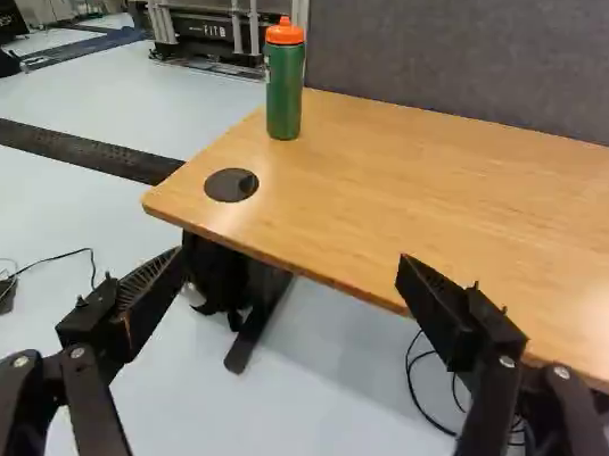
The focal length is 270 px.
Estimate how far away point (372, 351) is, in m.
0.93
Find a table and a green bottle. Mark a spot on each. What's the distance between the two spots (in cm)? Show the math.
Table: at (404, 185), depth: about 49.2 cm
Green bottle: at (286, 92), depth: about 52.5 cm
Difference in the image plane: about 28.2 cm
Depth difference = 52.5 - 49.2 = 3.3 cm
Total distance = sqrt(difference in the image plane^2 + depth difference^2) = sqrt(28.2^2 + 3.3^2) = 28.4 cm
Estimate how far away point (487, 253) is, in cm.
38.5
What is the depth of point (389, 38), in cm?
69.8
